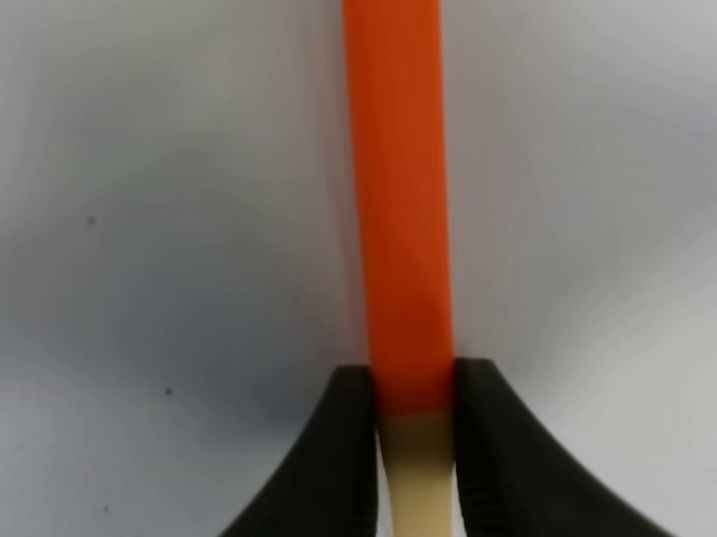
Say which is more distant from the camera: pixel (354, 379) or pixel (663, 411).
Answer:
pixel (663, 411)
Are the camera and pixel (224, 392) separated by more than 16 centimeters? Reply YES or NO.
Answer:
NO
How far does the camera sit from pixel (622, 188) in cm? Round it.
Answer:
approximately 12 centimeters
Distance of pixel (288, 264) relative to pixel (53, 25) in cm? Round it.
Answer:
approximately 5 centimeters
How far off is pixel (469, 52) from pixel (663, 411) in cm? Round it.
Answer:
approximately 8 centimeters
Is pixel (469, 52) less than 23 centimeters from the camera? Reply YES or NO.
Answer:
YES
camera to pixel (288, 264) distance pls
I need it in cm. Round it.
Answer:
approximately 12 centimeters
